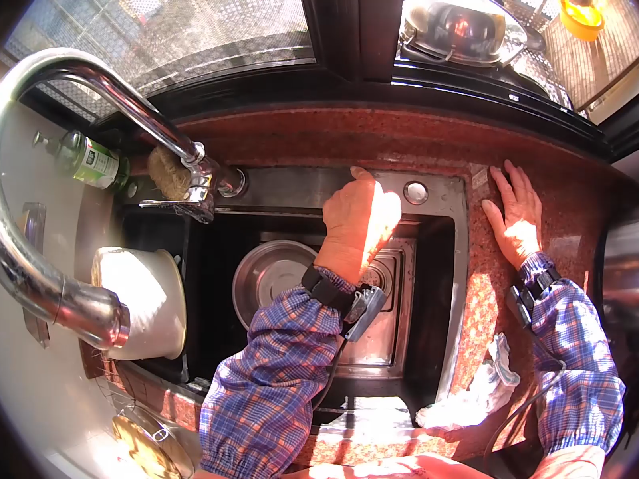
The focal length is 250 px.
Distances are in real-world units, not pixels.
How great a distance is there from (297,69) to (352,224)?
0.19 m

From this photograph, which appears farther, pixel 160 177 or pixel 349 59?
pixel 160 177

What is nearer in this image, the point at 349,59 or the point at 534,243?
the point at 349,59

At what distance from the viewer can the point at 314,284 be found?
253 mm

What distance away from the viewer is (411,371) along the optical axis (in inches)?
17.84

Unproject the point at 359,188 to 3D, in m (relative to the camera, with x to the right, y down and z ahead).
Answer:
(0.046, -0.060, 0.278)

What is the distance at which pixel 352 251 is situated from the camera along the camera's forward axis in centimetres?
26.0

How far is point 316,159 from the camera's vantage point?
0.36 metres

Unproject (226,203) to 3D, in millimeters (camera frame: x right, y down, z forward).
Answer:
(-157, -60, 391)

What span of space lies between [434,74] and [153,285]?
1.866ft

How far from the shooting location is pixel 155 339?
1.100 feet

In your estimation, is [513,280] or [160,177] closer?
[513,280]

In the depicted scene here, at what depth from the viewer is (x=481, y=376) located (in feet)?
0.91

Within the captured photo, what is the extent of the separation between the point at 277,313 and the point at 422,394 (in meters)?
0.37

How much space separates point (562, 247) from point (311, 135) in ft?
1.64

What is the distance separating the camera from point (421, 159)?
0.34m

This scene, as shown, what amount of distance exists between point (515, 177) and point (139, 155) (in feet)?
2.66

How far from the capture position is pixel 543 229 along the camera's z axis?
298 millimetres

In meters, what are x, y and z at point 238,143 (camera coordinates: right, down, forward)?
(-0.142, -0.163, 0.383)

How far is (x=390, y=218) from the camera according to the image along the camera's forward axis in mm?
275

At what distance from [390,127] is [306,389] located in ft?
1.17
